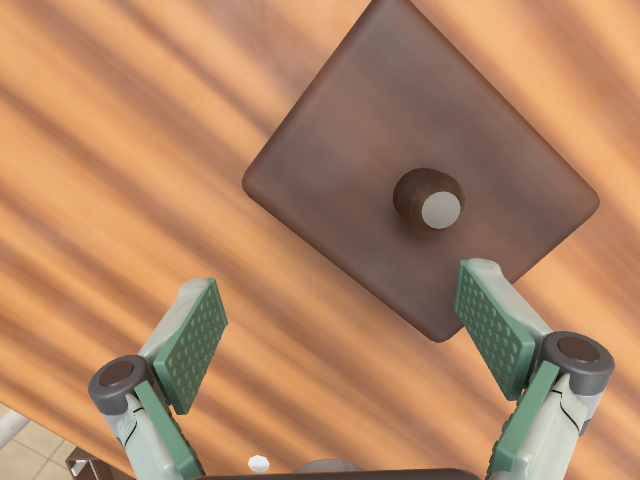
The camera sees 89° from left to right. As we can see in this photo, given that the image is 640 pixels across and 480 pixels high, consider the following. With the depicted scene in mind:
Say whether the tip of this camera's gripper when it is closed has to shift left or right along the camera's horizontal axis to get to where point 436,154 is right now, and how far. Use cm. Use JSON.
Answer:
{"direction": "right", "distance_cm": 4.1}

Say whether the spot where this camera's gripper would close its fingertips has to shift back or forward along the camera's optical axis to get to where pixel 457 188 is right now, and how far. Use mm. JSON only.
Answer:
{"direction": "back", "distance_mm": 19}

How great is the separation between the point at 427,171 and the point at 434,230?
0.075ft

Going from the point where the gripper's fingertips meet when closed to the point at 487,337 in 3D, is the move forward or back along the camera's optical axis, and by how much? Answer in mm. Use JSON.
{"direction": "back", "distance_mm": 27}

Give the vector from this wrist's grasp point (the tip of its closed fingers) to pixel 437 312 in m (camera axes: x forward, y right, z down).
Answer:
(0.020, 0.049, 0.013)

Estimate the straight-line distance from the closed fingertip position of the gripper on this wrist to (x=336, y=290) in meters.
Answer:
0.104

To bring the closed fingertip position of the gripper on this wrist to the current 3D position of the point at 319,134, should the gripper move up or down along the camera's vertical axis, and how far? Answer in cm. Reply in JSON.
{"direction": "up", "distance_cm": 6.4}

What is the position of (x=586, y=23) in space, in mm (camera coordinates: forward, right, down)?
(180, 148, -120)

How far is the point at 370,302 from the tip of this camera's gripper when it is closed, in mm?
112

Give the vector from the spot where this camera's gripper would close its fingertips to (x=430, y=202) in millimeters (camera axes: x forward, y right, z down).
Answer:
(-23, 31, -34)

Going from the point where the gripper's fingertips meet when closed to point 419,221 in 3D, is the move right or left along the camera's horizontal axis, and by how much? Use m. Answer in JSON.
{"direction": "right", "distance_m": 0.029}

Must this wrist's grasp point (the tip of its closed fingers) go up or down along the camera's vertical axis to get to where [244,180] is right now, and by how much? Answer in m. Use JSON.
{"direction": "up", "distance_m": 0.047}

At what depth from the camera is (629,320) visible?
0.774 feet

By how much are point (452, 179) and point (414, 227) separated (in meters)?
0.022

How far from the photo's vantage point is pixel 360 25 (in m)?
0.121

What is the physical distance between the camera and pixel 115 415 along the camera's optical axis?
3.42 inches

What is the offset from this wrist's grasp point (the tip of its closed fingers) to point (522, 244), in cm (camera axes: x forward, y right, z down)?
(0.8, 8.2, -2.0)

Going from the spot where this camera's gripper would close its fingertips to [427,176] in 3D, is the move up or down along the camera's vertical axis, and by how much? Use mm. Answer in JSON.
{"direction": "up", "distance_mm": 44}

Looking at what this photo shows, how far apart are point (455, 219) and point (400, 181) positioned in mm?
29

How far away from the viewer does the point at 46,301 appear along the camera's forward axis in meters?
0.249
